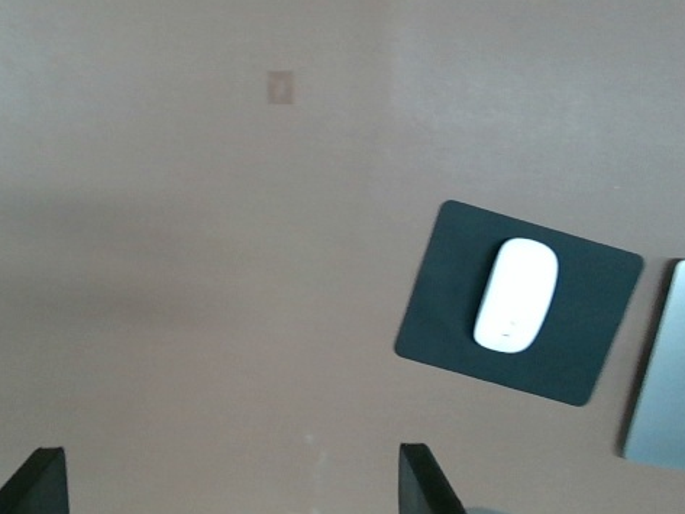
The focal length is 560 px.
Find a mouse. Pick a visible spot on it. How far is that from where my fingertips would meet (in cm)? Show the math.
Where the fingertips would meet: at (235, 456), depth ≈ 16.4 cm
Mouse: at (524, 270), depth ≈ 51.6 cm
Ahead = object depth - fingertip depth = 51.6 - 16.4 = 35.2 cm
Right of the fingertips ≈ 24.5 cm
Down from the fingertips ≈ -3.8 cm
Straight-line distance = sqrt(ahead^2 + right^2 + down^2) = sqrt(35.2^2 + 24.5^2 + (-3.8)^2) = 43.1 cm
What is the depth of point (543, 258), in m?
0.517
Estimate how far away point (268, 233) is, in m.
0.543
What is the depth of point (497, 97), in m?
0.516
